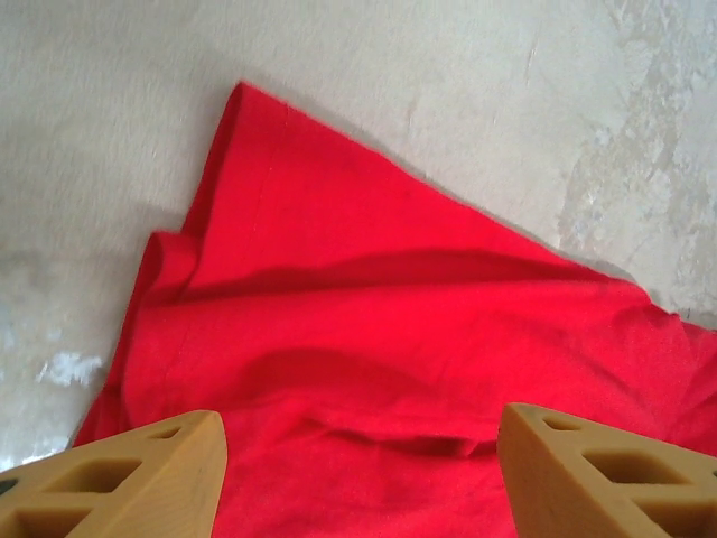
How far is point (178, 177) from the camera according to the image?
4.99 inches

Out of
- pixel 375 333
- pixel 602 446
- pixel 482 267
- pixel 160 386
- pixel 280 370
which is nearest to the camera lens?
pixel 602 446

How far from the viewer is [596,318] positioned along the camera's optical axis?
270 mm

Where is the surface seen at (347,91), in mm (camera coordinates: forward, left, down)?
(152, 2, -61)

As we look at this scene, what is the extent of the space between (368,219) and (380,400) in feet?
0.244

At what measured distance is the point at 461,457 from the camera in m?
0.213

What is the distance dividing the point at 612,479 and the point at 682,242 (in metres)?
0.361

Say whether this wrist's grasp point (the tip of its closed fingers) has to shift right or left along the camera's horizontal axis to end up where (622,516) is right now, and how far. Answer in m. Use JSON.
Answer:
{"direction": "right", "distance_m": 0.033}

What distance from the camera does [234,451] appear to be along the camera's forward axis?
0.147 m

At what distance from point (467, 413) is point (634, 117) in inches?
8.15

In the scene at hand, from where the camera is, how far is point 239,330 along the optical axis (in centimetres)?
13.9

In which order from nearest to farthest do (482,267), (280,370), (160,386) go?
1. (160,386)
2. (280,370)
3. (482,267)

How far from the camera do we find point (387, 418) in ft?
0.592

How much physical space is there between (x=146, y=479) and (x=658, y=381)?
1.260ft

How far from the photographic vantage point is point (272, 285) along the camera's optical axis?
14.6 cm

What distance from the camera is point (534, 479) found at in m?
0.077

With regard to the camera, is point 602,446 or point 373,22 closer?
point 602,446

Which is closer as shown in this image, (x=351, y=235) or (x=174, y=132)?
(x=174, y=132)

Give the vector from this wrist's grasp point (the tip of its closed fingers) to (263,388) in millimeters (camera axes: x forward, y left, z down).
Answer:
(54, 31, 7)

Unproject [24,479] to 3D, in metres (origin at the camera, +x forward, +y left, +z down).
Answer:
(0.065, 0.050, 0.032)

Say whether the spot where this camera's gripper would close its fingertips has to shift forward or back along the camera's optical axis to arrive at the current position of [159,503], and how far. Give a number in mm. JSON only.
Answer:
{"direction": "back", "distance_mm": 27}

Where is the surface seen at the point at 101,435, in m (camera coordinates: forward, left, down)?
(0.124, 0.072, 0.048)

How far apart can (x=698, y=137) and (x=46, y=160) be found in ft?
1.328

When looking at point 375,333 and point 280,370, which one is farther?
point 375,333

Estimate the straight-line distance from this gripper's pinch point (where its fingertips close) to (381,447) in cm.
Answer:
10.6

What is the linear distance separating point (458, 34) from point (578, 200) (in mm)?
128

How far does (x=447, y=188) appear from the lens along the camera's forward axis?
0.189m
